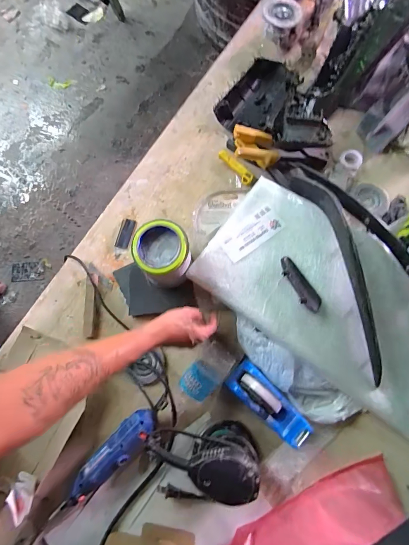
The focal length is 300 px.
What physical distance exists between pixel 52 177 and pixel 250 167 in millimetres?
859

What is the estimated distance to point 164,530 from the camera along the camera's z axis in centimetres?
56.0

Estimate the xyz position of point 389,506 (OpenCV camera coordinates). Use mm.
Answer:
(325, 411, 523)

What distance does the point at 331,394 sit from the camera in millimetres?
596

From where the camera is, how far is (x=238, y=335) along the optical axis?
59.5 centimetres

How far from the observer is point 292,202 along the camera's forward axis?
630mm

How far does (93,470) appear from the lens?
1.729 feet

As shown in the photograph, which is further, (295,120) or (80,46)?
(80,46)

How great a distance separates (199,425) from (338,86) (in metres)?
0.775

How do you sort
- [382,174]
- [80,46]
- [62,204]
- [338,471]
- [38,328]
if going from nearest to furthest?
[338,471] < [38,328] < [382,174] < [62,204] < [80,46]

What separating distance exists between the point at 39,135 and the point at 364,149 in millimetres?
1190

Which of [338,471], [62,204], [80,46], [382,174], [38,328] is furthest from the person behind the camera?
[80,46]

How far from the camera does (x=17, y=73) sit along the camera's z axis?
4.128ft

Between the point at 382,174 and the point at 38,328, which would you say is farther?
the point at 382,174

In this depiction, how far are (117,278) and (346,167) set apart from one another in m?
0.589

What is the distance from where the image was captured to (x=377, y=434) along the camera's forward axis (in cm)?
59.3

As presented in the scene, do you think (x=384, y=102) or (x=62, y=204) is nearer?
(x=384, y=102)

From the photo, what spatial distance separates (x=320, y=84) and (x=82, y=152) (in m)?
0.925

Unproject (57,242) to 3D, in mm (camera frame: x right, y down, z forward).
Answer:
(-550, -111, 1117)

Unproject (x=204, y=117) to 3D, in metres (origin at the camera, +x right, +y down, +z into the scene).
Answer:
(0.001, -0.403, 0.774)

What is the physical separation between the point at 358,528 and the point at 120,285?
2.033 feet

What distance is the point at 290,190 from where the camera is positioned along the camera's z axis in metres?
0.640

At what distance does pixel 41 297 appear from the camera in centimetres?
65.7
